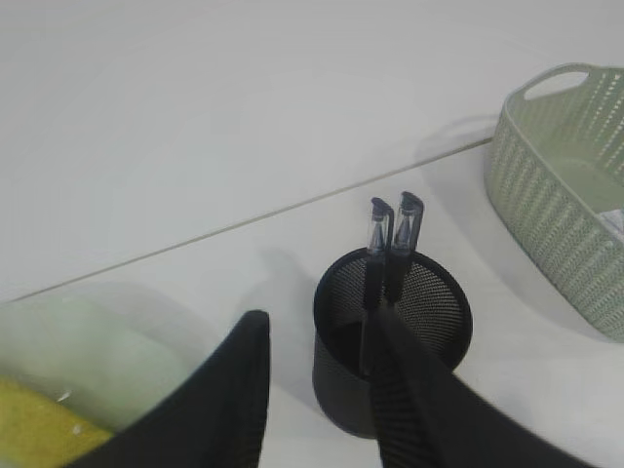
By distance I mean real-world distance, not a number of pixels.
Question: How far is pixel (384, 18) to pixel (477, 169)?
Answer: 26.4 cm.

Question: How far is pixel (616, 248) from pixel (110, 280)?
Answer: 35.1 cm.

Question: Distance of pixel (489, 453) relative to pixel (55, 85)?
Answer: 55.4 cm.

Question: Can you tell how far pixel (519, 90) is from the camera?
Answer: 38.4 cm.

